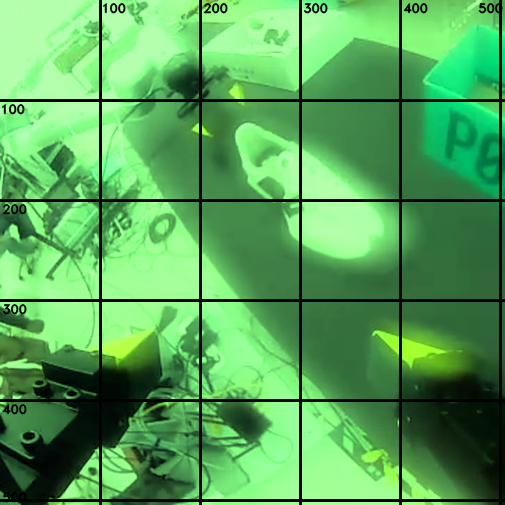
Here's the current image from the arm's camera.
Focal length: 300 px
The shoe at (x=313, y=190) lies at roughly 16 in from the camera.
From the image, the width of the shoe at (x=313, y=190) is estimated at 4 in.
